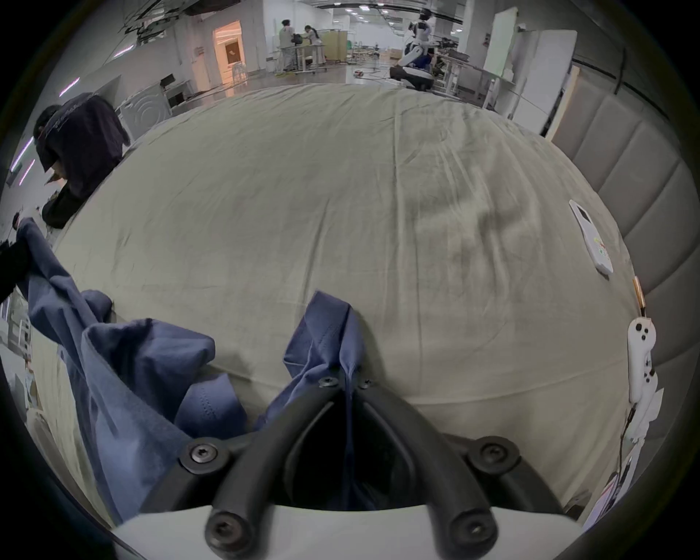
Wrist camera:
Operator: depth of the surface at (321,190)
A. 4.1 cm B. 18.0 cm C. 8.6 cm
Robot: B
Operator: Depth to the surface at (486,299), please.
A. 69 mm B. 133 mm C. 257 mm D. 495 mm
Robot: B
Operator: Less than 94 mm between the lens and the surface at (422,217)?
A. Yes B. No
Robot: B
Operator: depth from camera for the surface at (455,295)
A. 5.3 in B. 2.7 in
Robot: A
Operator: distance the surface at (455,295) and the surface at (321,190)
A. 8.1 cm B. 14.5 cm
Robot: B
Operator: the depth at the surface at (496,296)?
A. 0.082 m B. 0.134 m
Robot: B
